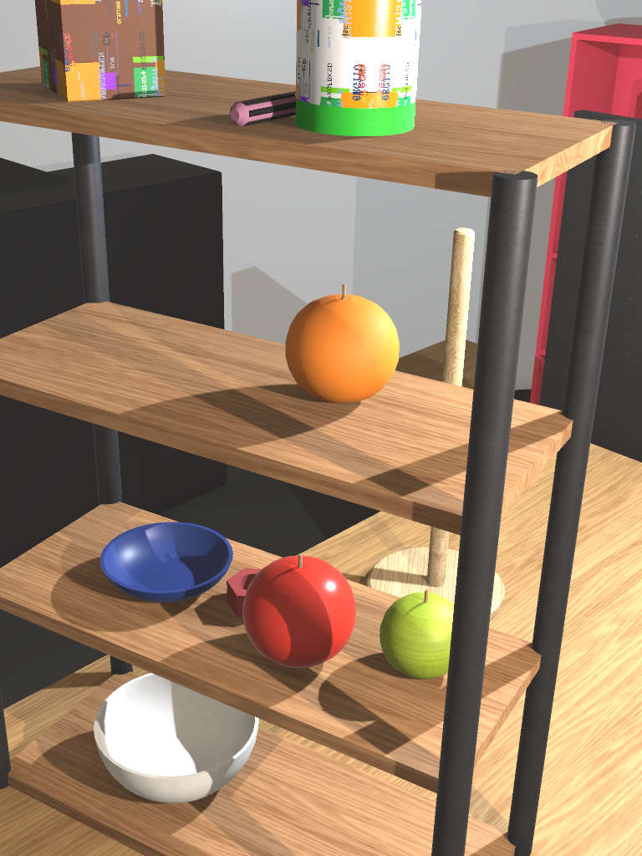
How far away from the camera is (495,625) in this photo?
3.931 feet

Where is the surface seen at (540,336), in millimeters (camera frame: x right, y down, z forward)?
(504, -210, 2544)

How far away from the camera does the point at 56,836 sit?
91.8 cm

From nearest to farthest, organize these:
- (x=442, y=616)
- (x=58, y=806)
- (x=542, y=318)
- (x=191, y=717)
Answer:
(x=442, y=616), (x=58, y=806), (x=191, y=717), (x=542, y=318)

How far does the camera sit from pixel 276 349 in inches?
33.03

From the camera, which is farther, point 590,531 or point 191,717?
point 590,531

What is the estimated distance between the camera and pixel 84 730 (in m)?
1.016

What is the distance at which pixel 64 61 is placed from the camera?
0.670 m

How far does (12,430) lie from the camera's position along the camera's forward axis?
236.5cm

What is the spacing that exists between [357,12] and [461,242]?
503mm

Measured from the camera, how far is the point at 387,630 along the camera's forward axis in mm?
775

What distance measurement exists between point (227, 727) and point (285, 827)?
0.113m

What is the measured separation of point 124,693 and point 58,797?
10.2 cm

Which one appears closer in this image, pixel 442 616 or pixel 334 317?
pixel 334 317

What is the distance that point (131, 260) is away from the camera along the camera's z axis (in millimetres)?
2451

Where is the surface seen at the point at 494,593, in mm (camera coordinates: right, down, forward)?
(193, 183, 1230)

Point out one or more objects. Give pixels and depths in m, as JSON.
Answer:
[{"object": "bowl", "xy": [171, 740], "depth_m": 0.998}]

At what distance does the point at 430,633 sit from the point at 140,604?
0.240m
